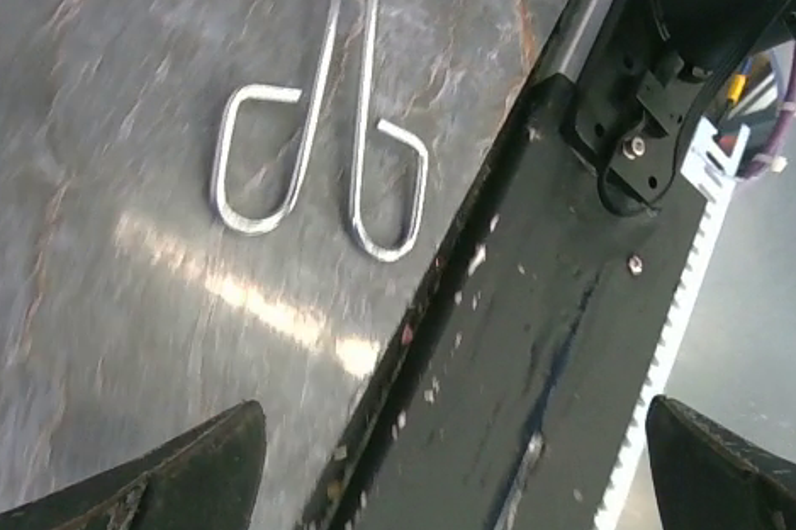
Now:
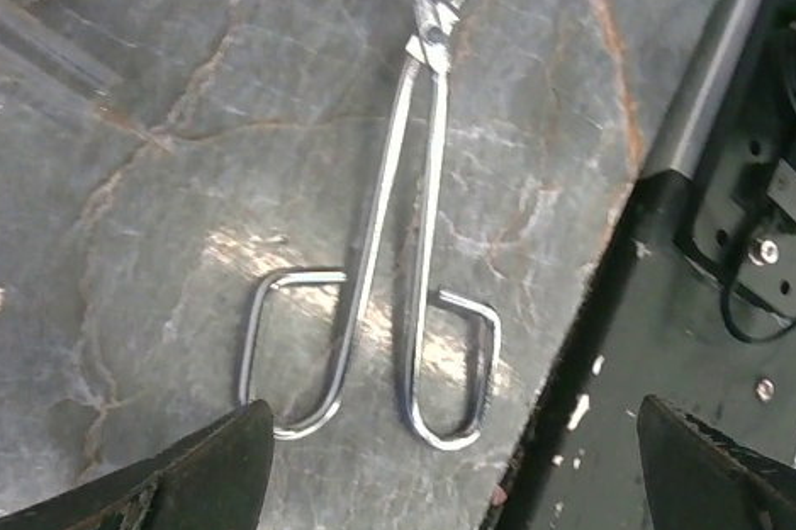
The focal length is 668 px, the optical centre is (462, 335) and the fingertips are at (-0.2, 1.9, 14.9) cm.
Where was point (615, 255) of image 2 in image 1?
[510, 139]
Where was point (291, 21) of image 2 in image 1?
out of view
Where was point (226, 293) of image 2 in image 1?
[176, 105]
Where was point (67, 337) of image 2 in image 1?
[35, 117]
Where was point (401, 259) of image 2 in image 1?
[328, 103]
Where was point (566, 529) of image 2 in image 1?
[464, 359]
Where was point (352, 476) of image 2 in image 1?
[280, 279]
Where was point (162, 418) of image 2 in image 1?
[115, 201]
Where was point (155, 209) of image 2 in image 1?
[117, 24]
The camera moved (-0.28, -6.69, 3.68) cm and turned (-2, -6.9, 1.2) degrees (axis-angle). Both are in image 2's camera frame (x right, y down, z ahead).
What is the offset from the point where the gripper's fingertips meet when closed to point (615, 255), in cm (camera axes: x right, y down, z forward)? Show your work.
In image 1: (510, 139)
Lens distortion: small
Without the rotation = (510, 139) rotated by (2, 6.9, -1.2) degrees = (588, 108)
Shift in y = 108 − 255 = -147 px
Pixels from centre = 108 − 335 = -227 px
Depth = (focal length × move down − pixels from centre × move ahead) ÷ shift = (668 × (-6.69) − (-227) × 3.68) ÷ (-147) = (-4468.92 − (-835.36)) ÷ (-147) = -3633.56 ÷ (-147) = 24.7 cm
Right of the camera = (x − centre x) × depth ÷ focal length = (615 − 462) × 24.7 ÷ 668 = 5.7 cm
Down from the camera = (y − centre y) × depth ÷ focal length = (255 − 335) × 24.7 ÷ 668 = -3.0 cm
Offset = (right, down, depth) − fingertips = (5.7, -3.0, 24.7) − (-0.2, 1.9, 14.9) = (5.9, -4.9, 9.8) cm
Is that point where the fingertips would close? no
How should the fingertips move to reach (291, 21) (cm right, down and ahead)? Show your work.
In image 1: out of view, so can't triangulate
Estimated depth ≈ 18.6 cm
Right of the camera = (x − centre x) × depth ÷ focal length = (291 − 462) × 18.6 ÷ 668 = -4.8 cm
Down from the camera = (y − centre y) × depth ÷ focal length = (21 − 335) × 18.6 ÷ 668 = -8.7 cm
Offset = (right, down, depth) − fingertips = (-4.8, -8.7, 18.6) − (-0.2, 1.9, 14.9) = (-4.6, -10.6, 3.7) cm
Is that point where the fingertips would close? no
